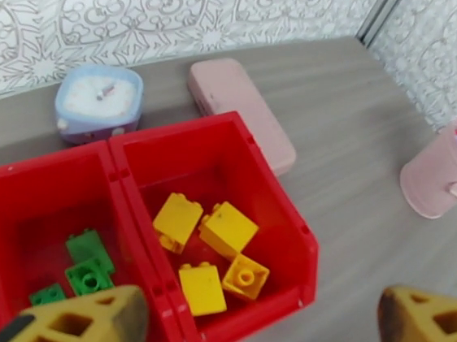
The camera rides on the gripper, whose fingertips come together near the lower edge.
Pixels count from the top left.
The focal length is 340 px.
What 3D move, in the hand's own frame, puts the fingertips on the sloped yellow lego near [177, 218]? 68 millimeters left, then 99 millimeters down, then 160 millimeters forward
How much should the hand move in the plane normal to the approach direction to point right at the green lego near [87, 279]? 131 millimeters left, then 109 millimeters down
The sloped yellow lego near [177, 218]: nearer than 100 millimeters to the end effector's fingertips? no
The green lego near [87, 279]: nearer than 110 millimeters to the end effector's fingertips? no
